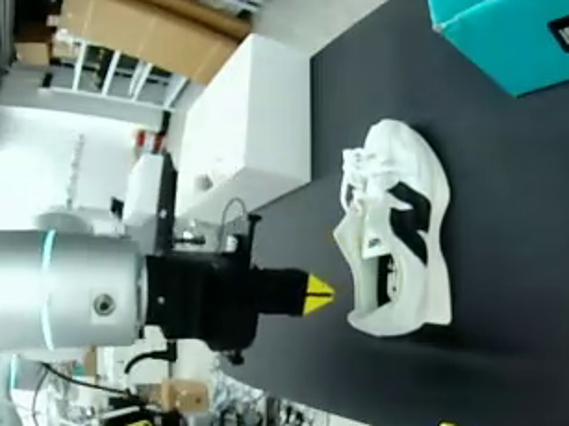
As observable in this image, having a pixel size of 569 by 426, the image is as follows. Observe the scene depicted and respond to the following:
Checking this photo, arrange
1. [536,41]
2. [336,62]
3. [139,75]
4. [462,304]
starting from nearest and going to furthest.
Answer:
[536,41] → [462,304] → [336,62] → [139,75]

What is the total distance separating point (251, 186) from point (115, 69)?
496.4cm

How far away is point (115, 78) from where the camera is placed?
16.106ft

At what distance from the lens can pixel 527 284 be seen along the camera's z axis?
0.35 metres

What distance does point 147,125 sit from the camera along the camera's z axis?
517.0 cm

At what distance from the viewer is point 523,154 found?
383mm

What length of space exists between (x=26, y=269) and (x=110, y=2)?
11.425 feet

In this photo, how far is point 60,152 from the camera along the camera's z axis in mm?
4593

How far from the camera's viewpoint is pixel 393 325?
1.333 ft

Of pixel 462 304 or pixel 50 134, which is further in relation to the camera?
pixel 50 134

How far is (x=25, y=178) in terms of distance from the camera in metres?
4.29

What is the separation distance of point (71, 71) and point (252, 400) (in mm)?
4998

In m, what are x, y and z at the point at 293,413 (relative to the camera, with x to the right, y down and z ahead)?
(0.043, 1.024, 1.827)

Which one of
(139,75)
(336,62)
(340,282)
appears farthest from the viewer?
(139,75)

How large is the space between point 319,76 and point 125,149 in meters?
4.90

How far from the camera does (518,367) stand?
0.34m

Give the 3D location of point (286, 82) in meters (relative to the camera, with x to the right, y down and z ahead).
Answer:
(0.002, -0.262, 0.756)

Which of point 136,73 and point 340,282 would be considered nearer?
point 340,282

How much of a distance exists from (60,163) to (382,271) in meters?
5.17

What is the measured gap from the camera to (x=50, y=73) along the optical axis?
180.43 inches

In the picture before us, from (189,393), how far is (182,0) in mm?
3367

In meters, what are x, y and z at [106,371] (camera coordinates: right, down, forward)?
(-1.928, 1.602, 3.634)

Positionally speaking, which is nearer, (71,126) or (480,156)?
(480,156)
